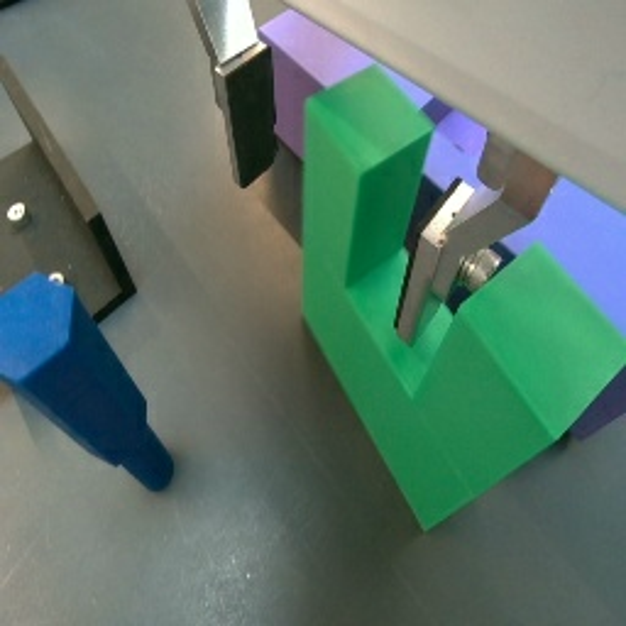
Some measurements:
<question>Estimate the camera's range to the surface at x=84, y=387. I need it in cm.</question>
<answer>9.9 centimeters</answer>
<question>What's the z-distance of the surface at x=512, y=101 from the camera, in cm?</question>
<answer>6.3 centimeters</answer>
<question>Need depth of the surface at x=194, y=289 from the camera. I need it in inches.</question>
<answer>8.3 inches</answer>
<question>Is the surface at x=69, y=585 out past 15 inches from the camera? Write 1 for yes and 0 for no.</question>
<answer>0</answer>
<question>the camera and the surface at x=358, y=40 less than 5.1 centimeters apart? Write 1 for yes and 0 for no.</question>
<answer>0</answer>
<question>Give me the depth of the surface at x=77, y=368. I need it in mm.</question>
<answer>94 millimeters</answer>
